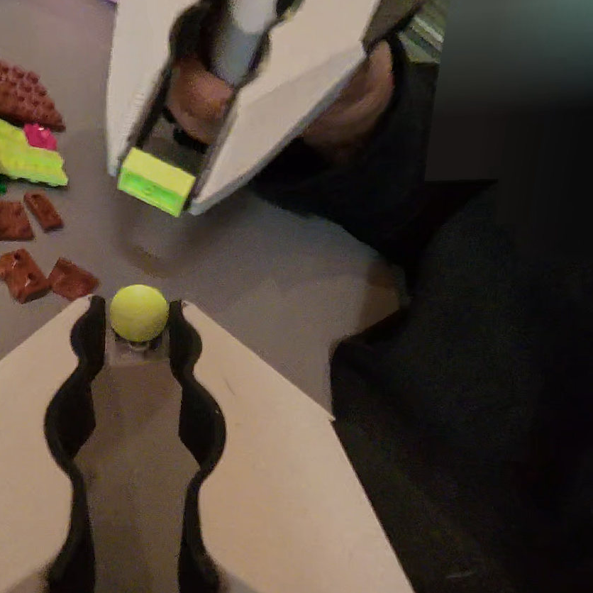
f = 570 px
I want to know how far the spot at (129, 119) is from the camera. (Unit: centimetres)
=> 13.4
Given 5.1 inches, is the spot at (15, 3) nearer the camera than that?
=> Nope
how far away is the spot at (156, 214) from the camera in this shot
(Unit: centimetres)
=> 25.3
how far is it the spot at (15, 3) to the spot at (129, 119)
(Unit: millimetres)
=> 201
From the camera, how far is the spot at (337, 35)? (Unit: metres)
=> 0.164
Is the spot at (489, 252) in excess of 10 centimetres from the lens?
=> Yep
